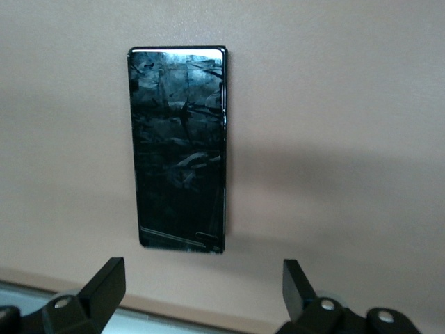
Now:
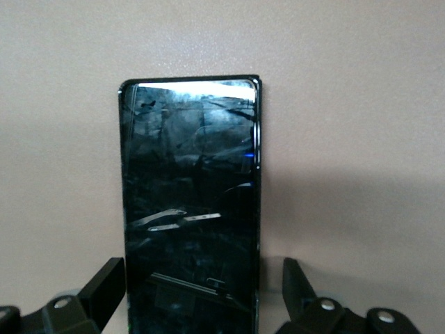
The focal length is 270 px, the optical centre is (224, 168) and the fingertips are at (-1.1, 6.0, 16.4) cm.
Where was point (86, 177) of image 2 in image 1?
[104, 119]
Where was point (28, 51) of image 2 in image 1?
[55, 21]
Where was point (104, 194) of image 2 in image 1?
[117, 131]
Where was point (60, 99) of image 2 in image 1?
[82, 60]
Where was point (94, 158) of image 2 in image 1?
[109, 105]
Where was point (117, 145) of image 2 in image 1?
[126, 95]
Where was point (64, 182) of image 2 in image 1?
[87, 124]
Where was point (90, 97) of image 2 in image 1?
[104, 59]
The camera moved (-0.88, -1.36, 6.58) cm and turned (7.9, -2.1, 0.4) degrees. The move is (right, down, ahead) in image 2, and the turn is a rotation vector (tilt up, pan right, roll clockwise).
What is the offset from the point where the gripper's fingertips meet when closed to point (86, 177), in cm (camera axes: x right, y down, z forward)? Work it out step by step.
In image 1: (104, 119)
Lens distortion: small
Corrected for the turn = (104, 119) rotated by (-7.9, 2.1, -0.4) degrees = (117, 158)
Parallax in x = 117 − 86 = 31 px
Pixels from centre = 117 − 224 = -107 px
Depth = (focal length × move right − pixels from centre × move ahead) / parallax = (270 × (-0.88) − (-107) × 6.58) / 31 = (-237.6 − (-704.06)) / 31 = 466.46 / 31 = 15.0 cm
Right of the camera = (x − centre x) × depth / focal length = (86 − 224) × 15.0 / 270 = -7.7 cm
Down from the camera = (y − centre y) × depth / focal length = (177 − 168) × 15.0 / 270 = 0.5 cm
From the fingertips = (right, down, depth) − fingertips = (-7.7, 0.5, 15.0) − (-1.1, 6.0, 16.4) = (-6.6, -5.5, -1.4) cm
Would the fingertips close on that exact spot? no
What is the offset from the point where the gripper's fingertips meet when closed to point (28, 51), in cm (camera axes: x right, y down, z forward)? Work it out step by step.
In image 1: (55, 21)
Lens distortion: small
Corrected for the turn = (55, 21) rotated by (-7.9, 2.1, -0.4) degrees = (77, 70)
Parallax in x = 77 − 28 = 49 px
Pixels from centre = 77 − 224 = -147 px
Depth = (focal length × move right − pixels from centre × move ahead) / parallax = (270 × (-0.88) − (-147) × 6.58) / 49 = (-237.6 − (-967.26)) / 49 = 729.66 / 49 = 14.9 cm
Right of the camera ≈ -11.0 cm
Down from the camera ≈ -6.5 cm
From the fingertips = (right, down, depth) − fingertips = (-11.0, -6.5, 14.9) − (-1.1, 6.0, 16.4) = (-9.9, -12.5, -1.5) cm
Would the fingertips close on that exact spot? no
